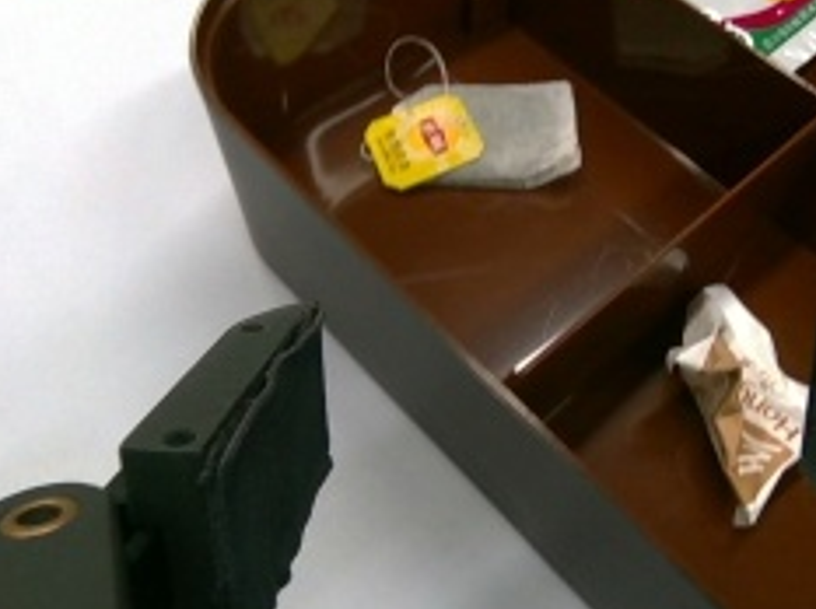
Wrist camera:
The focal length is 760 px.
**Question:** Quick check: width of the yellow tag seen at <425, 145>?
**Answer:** 3.2 cm

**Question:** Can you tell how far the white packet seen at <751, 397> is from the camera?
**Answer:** 19.4 cm

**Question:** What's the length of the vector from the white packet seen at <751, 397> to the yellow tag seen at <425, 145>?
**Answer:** 12.0 cm

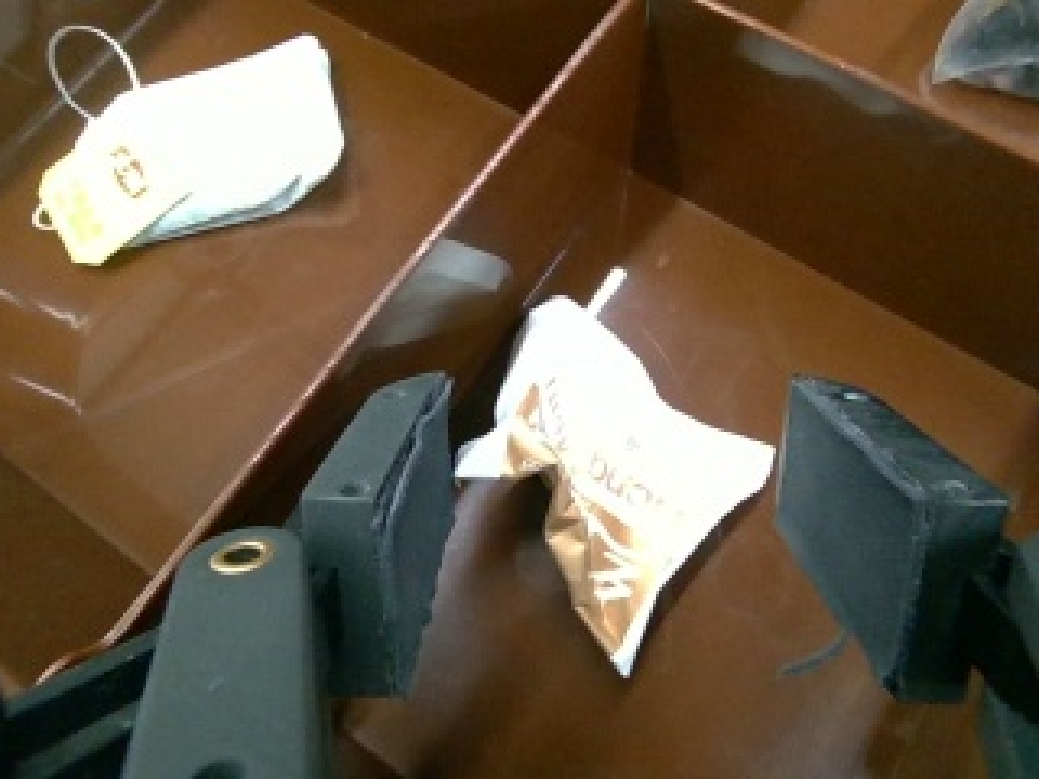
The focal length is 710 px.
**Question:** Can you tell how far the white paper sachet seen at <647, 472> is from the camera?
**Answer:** 12.2 cm

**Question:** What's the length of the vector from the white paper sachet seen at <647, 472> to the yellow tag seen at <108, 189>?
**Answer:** 12.8 cm

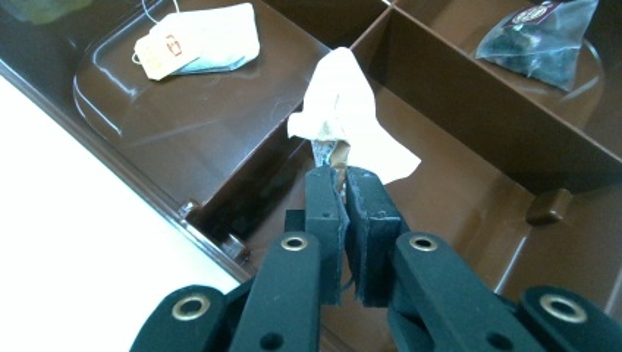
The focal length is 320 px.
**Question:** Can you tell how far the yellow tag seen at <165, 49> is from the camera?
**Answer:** 17.1 cm

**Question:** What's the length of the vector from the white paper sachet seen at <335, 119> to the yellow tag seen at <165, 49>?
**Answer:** 12.1 cm

